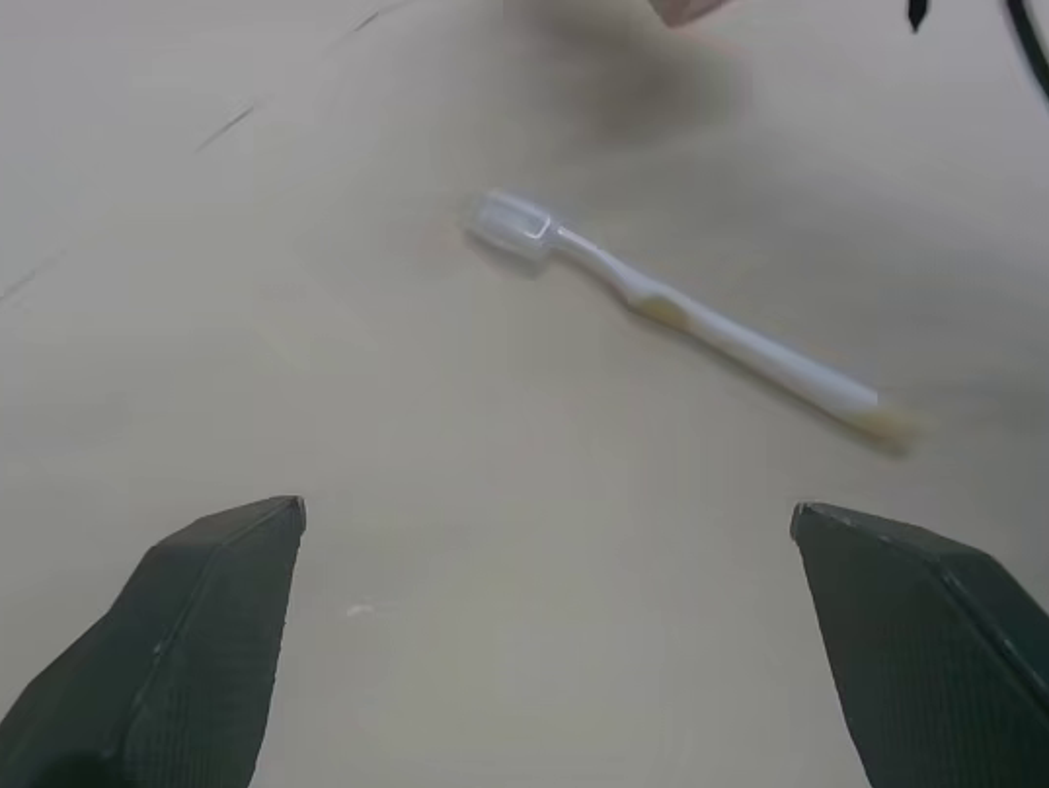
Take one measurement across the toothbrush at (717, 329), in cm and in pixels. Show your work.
True size ~ 18.8 cm
Edge pixels: (474, 205), (915, 430)
Size in pixels = sqrt((915 - 474)**2 + (430 - 205)**2) = 495 px
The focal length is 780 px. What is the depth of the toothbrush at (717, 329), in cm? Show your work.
Distance from the camera = focal length * true size / size in pixels = 780 * 18.8 / 495 = 29.6 cm
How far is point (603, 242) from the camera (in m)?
0.305
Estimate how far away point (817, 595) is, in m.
0.097
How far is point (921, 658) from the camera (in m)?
0.072
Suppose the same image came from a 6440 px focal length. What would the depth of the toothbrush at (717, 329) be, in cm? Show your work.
Distance from the camera = focal length * true size / size in pixels = 6440 * 18.8 / 495 = 244.6 cm
